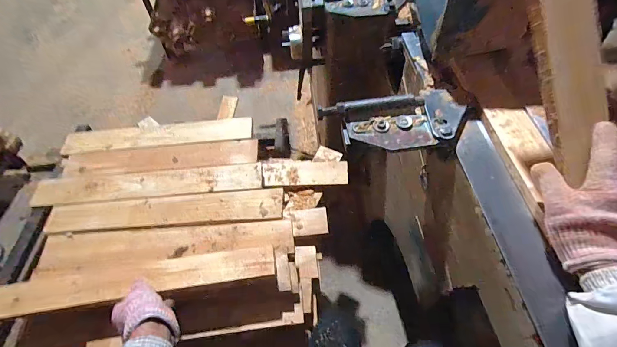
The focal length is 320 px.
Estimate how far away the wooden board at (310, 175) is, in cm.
86.7
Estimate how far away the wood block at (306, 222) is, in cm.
78.6
